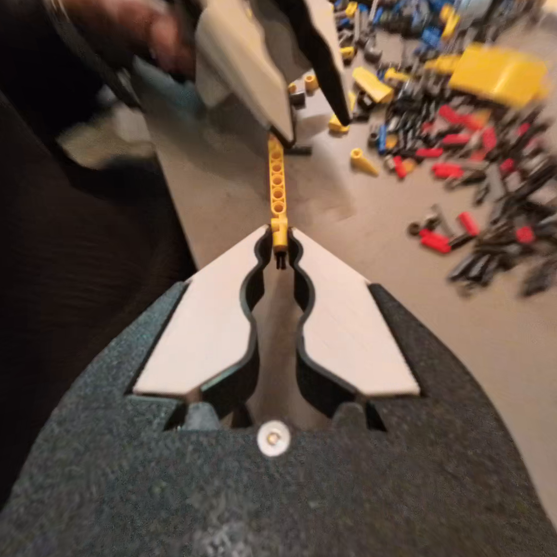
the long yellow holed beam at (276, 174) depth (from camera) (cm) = 14
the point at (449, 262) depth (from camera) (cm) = 17
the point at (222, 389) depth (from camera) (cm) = 7
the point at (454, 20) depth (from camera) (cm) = 21
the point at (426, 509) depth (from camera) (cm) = 5
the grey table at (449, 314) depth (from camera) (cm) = 16
